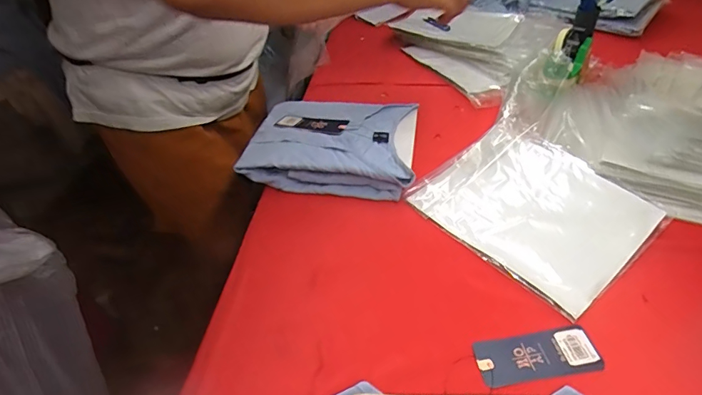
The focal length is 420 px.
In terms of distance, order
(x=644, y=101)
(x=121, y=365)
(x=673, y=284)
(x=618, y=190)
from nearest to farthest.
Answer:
(x=673, y=284), (x=618, y=190), (x=644, y=101), (x=121, y=365)

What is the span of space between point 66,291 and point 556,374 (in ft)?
2.269

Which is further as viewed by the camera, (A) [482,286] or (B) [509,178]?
(B) [509,178]

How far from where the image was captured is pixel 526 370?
412 millimetres

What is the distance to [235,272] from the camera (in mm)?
529

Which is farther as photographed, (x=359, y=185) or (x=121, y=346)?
(x=121, y=346)

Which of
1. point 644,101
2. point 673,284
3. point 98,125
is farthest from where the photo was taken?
point 98,125

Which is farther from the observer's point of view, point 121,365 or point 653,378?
point 121,365

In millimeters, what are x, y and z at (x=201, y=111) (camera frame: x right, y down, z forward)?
(-272, -156, 760)

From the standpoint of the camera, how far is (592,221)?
0.536 meters

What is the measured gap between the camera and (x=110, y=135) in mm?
717

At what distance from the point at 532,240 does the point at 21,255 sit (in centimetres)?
65.3

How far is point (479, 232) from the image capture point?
1.792 ft

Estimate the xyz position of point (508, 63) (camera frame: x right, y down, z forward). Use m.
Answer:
(0.320, -0.272, 0.850)

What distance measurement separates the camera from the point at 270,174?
0.614 metres

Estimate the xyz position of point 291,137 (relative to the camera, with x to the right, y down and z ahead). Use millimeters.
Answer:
(-96, -97, 671)

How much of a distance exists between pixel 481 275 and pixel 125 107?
60.1 centimetres

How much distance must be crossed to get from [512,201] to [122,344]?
135.0 cm

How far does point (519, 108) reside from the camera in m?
0.689

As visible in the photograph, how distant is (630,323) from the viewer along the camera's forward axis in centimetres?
44.2

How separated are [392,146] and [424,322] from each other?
27.7 cm

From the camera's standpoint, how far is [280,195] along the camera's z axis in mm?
616

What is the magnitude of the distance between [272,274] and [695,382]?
453 mm
